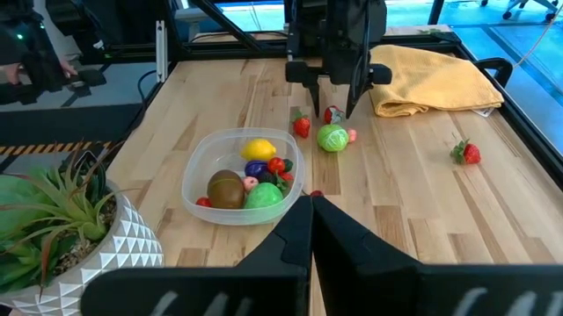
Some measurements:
The green ball at <331, 136> has a width of 4.9 cm.
The container has a width of 17.8 cm.
Between the green ball at <331, 136> and the yellow cloth, the object deeper in the scene is the yellow cloth.
